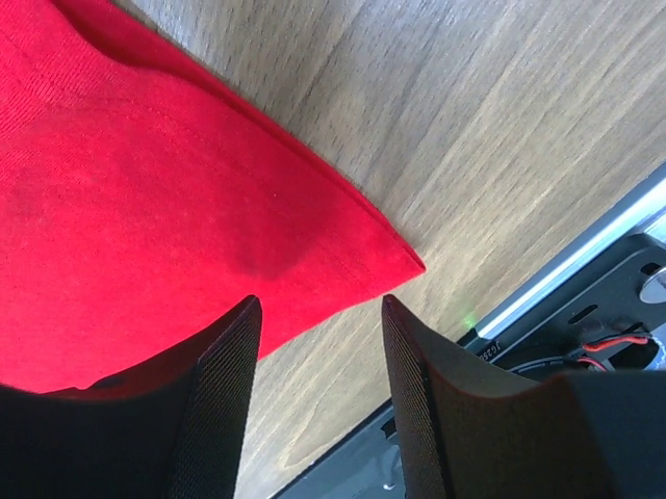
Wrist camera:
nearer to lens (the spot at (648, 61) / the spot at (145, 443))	the spot at (145, 443)
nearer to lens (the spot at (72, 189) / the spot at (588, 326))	the spot at (72, 189)
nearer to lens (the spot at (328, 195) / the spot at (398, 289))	the spot at (328, 195)
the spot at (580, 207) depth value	15.9cm
